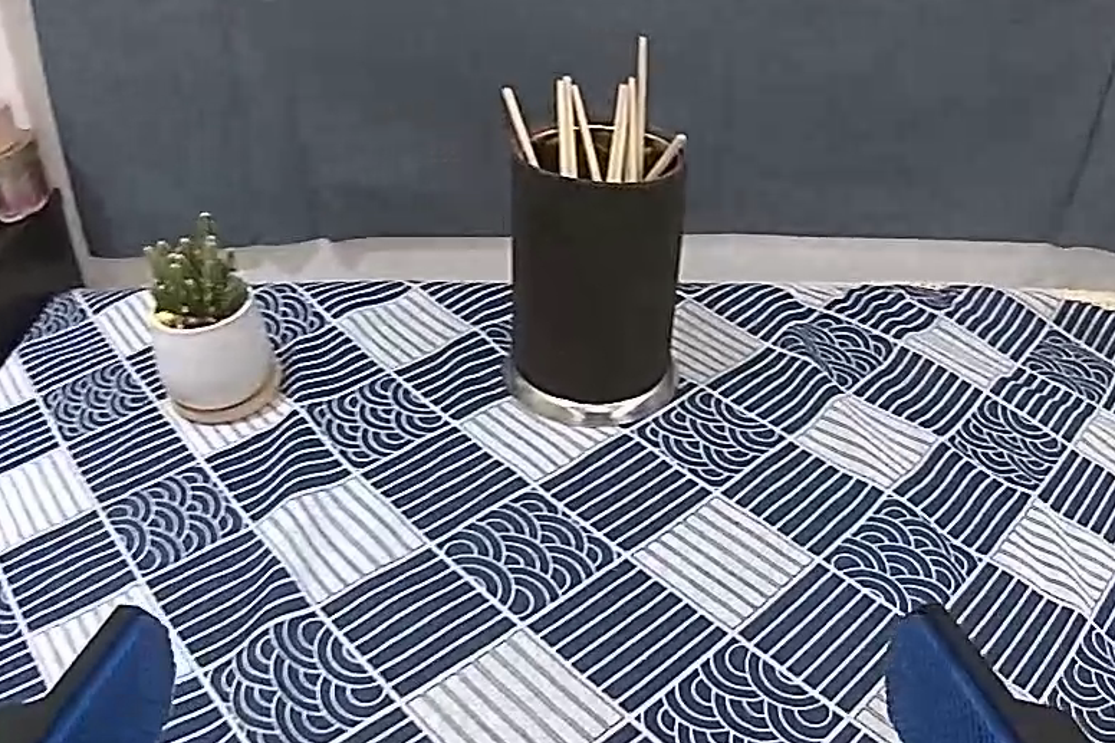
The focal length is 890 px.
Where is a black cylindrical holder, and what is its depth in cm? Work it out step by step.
Pixel: (597, 283)
Edges: (512, 277), (679, 280)
Size in the image = sqrt((679 - 512)^2 + (280 - 277)^2) = 167 px
Physical size: about 10.2 cm
Depth = focal length * physical size / size in the image = 890 * 10.2 / 167 = 54.4 cm
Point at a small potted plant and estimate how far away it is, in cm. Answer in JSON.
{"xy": [209, 326], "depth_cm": 52.3}
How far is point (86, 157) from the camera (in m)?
0.704
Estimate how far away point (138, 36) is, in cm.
64.2
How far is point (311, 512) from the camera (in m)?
0.496
